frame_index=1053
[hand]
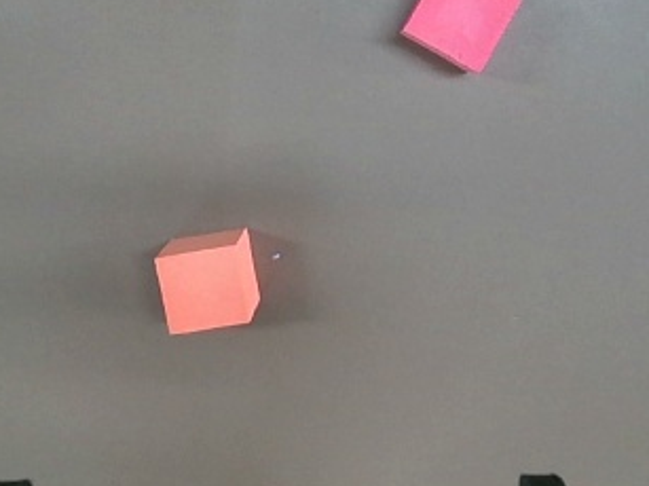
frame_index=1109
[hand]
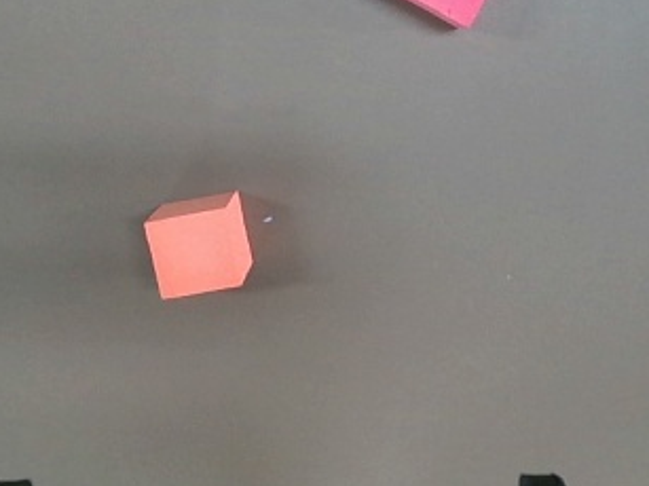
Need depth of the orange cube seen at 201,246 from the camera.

23.3 inches.

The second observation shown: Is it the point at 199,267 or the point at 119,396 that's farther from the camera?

The point at 119,396.

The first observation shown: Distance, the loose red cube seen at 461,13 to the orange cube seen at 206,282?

10.3 inches.

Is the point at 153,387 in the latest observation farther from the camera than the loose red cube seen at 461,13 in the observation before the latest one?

Yes.

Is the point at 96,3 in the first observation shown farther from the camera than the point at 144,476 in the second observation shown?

No.

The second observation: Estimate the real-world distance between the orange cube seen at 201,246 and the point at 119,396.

7.1 inches.

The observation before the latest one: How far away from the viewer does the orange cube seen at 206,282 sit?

23.6 inches.

